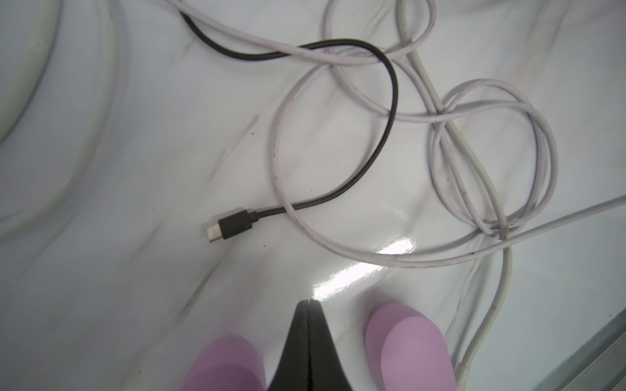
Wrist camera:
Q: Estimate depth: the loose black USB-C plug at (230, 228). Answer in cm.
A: approximately 11.6 cm
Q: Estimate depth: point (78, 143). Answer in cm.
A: approximately 10.8 cm
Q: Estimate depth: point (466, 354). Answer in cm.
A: approximately 14.2 cm
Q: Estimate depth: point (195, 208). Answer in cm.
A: approximately 11.8 cm
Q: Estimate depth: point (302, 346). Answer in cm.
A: approximately 6.8 cm
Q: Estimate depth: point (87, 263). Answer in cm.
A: approximately 10.6 cm
